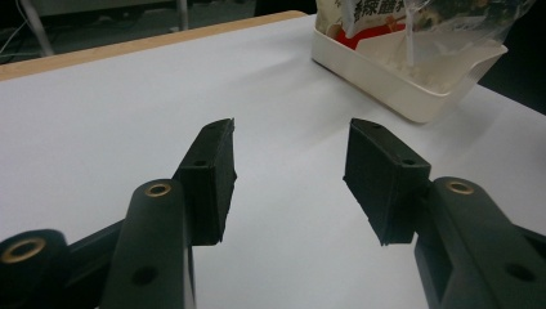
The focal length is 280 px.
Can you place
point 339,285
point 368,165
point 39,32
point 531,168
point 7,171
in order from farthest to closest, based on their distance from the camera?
point 39,32
point 531,168
point 7,171
point 339,285
point 368,165

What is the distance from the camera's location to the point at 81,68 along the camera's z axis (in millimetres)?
351

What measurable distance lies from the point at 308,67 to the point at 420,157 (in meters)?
0.389

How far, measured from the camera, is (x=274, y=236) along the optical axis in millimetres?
228

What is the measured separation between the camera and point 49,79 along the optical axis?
0.326m

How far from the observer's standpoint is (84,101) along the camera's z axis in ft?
1.015

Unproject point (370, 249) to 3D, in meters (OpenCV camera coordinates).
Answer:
(0.081, 0.079, 0.233)

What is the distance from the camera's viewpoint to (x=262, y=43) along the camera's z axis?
485mm

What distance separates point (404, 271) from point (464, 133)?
9.87 inches

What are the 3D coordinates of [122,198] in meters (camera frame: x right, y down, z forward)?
(-0.124, 0.037, 0.230)

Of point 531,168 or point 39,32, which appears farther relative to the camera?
point 39,32

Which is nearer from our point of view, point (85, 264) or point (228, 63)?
point (85, 264)

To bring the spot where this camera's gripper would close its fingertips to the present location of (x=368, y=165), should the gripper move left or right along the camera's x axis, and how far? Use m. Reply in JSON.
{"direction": "right", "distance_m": 0.028}

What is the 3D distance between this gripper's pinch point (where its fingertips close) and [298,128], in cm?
22.8

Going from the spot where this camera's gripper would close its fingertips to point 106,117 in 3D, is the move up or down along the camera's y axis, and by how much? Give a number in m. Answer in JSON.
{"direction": "up", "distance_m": 0.035}

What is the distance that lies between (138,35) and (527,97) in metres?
2.004

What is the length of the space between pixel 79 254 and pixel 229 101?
29.9 centimetres

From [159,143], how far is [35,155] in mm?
104

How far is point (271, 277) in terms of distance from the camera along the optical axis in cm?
20.5

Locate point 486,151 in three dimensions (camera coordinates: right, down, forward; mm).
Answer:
(274, -4, 356)

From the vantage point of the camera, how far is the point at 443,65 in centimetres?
42.5

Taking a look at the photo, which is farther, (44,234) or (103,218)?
(103,218)

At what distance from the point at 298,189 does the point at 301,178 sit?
0.60 inches

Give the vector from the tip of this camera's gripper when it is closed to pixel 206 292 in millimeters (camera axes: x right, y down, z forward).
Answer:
(-50, 99, 83)

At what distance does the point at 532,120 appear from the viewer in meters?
0.430

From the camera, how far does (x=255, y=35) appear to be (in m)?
0.505

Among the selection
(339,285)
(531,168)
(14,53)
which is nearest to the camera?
(339,285)
